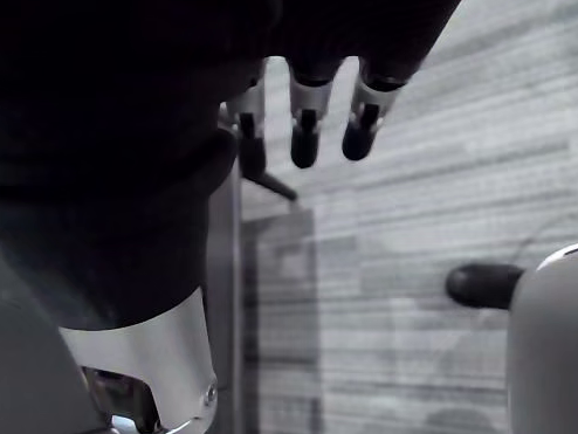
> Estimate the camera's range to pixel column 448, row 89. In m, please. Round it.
approximately 0.59 meters
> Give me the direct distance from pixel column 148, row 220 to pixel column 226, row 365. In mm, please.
approximately 463 millimeters
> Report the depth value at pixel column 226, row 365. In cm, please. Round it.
approximately 47 centimeters
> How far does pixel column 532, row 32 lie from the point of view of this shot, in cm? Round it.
approximately 54 centimeters
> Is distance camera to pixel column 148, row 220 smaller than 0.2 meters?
yes
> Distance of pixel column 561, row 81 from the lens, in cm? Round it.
approximately 51 centimeters
